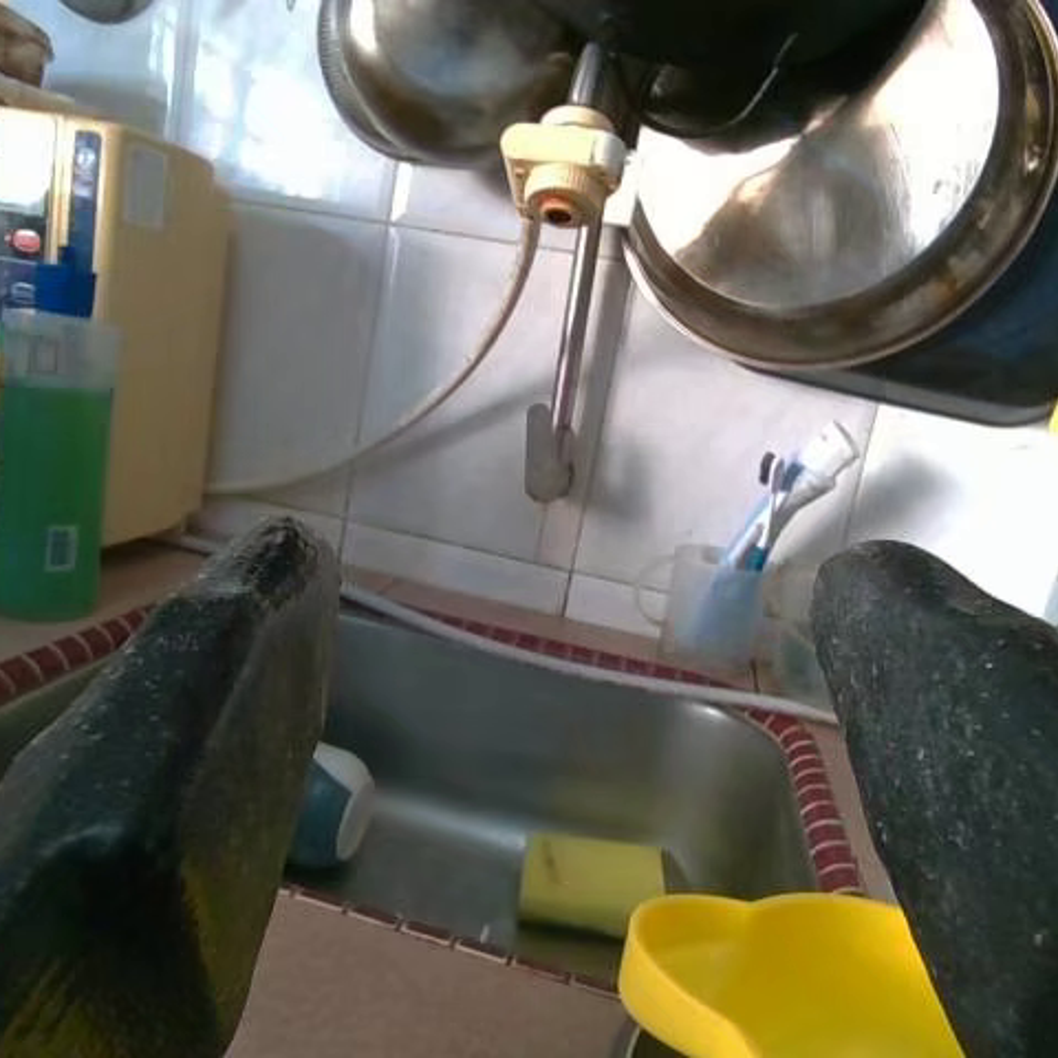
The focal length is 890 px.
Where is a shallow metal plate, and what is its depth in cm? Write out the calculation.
Position in the image: (814, 247)
Endpoints: (824, 107), (925, 333)
Apparent size = √((925 - 824)² + (333 - 107)²) = 248 px
True size ≈ 15.2 cm
Depth = focal length × true size / apparent size = 890 × 15.2 / 248 = 54.5 cm
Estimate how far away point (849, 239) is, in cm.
54.1
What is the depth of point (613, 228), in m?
0.647
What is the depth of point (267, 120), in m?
0.702
